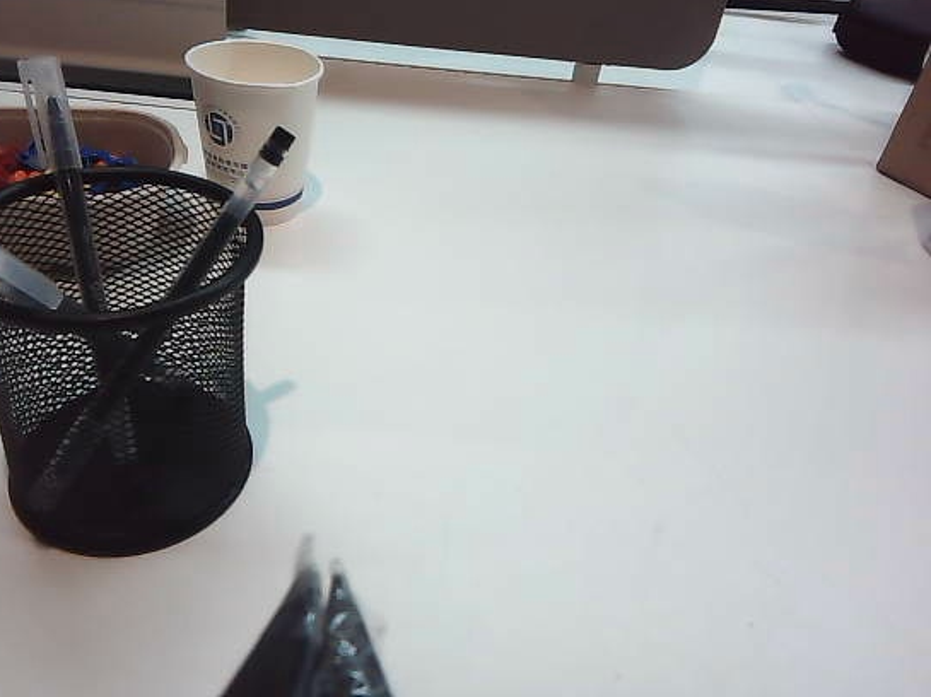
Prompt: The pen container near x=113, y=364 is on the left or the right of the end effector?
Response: left

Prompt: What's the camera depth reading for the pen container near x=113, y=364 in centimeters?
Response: 21.2

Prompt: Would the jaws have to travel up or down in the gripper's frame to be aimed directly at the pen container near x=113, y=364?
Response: down

